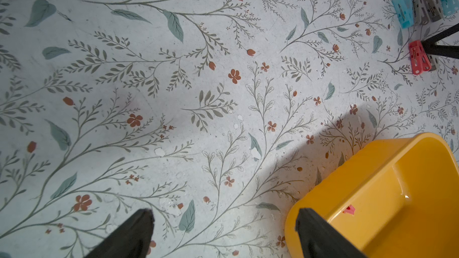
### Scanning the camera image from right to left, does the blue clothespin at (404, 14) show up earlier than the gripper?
Yes

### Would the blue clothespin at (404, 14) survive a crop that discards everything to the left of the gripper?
Yes

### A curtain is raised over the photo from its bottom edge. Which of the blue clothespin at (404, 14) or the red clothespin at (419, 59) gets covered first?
The red clothespin

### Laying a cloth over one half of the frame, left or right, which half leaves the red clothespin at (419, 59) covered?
Right

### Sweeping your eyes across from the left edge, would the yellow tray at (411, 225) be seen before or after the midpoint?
After

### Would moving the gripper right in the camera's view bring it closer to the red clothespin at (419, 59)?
Yes

